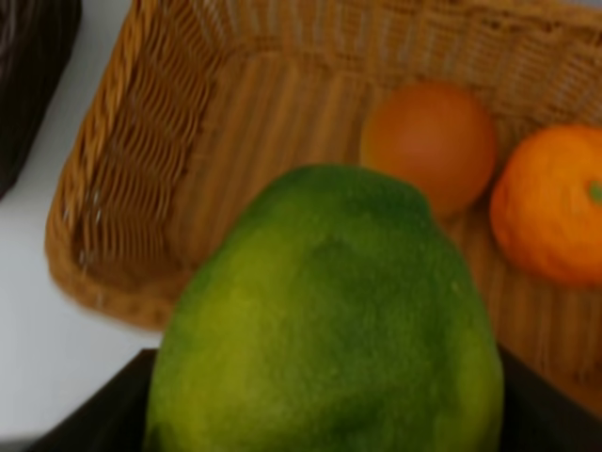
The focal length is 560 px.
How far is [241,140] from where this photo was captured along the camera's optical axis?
32.4 cm

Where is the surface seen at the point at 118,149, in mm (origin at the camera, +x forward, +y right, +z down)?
(271, -86, -38)

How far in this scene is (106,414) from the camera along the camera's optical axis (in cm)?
9.9

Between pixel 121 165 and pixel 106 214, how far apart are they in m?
0.026

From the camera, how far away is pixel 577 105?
319mm

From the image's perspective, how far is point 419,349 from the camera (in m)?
0.087

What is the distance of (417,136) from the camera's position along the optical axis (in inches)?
10.57

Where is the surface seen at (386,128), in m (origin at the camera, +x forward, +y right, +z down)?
(0.275, 0.042, -0.049)

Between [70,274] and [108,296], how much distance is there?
0.059 feet

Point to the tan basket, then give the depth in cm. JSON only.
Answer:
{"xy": [131, 188], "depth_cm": 28.3}

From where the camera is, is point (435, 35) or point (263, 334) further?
point (435, 35)

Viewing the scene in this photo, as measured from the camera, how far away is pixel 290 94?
0.332 metres

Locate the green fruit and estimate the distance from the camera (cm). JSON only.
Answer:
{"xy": [330, 320], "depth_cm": 8.5}

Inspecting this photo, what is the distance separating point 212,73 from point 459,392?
282 mm

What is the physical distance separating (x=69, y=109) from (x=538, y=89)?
0.274 metres

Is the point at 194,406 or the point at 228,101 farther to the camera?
the point at 228,101

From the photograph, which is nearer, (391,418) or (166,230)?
(391,418)

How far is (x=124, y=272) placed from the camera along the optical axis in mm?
262

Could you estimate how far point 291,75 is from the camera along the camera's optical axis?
1.103 ft
